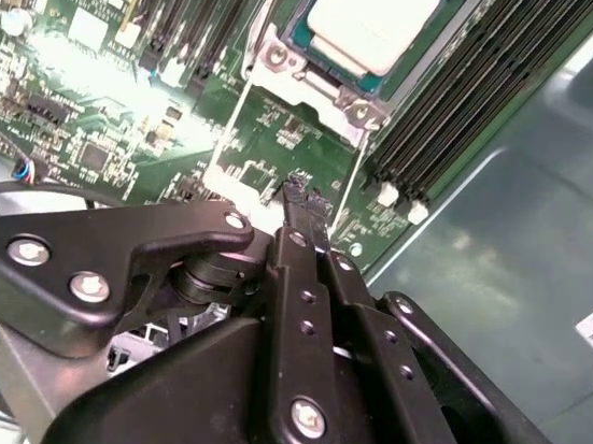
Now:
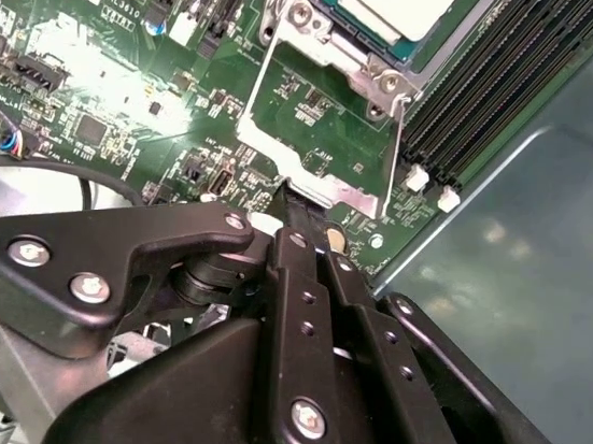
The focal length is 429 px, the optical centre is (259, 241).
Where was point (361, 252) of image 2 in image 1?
hidden
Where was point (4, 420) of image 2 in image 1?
hidden
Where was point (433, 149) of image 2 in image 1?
[402, 168]
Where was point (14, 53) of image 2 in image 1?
[25, 93]
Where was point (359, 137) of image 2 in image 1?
[336, 157]
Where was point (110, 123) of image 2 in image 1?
[111, 150]
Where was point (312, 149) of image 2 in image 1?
[293, 170]
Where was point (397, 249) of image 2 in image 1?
[375, 257]
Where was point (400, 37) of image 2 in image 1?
[367, 72]
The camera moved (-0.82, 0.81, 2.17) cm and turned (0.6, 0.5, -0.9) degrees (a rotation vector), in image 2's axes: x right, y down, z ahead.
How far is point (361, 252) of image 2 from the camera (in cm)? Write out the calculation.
Same point in image 1: hidden, so can't triangulate
Estimated depth ~ 22.9 cm
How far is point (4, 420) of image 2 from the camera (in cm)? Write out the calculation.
Same point in image 1: hidden, so can't triangulate
Estimated depth ~ 16.8 cm
